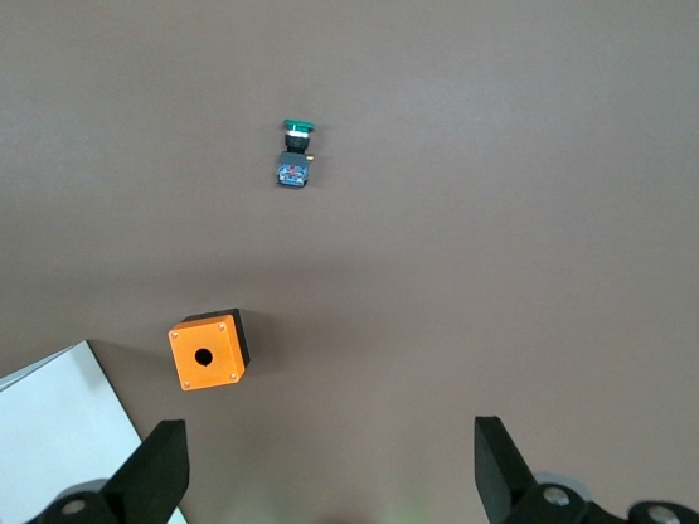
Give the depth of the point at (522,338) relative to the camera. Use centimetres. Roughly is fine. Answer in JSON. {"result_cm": 65}
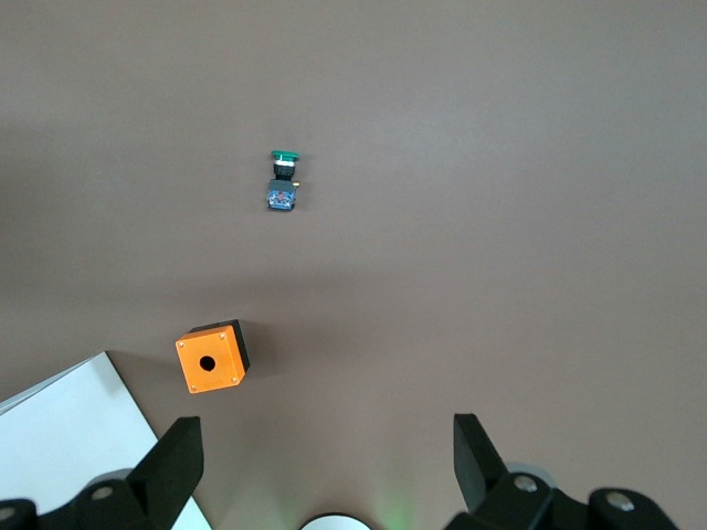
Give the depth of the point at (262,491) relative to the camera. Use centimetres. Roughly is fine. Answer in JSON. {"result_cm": 69}
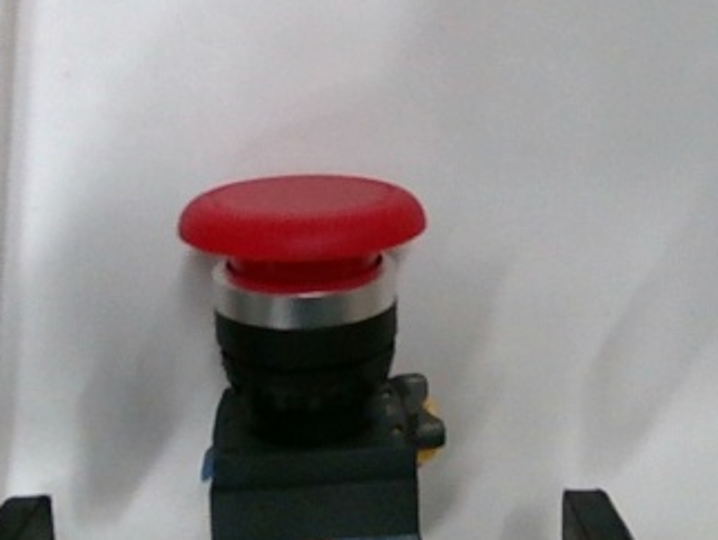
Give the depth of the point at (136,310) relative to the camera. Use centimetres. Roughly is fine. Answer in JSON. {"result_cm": 22}
